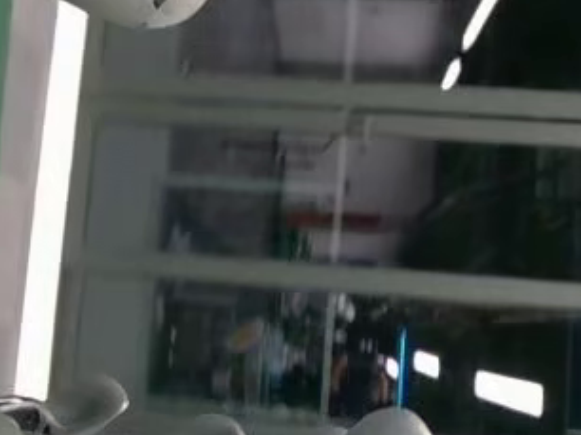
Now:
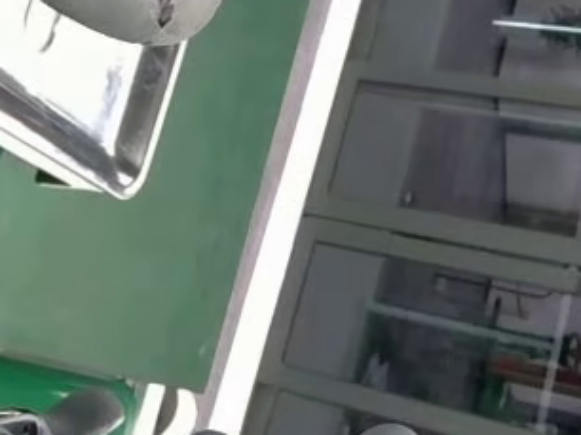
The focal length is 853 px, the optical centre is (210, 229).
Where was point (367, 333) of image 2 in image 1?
[165, 204]
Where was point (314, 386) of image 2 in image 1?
[120, 261]
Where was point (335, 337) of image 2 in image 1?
[136, 212]
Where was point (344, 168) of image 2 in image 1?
[119, 44]
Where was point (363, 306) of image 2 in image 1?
[158, 179]
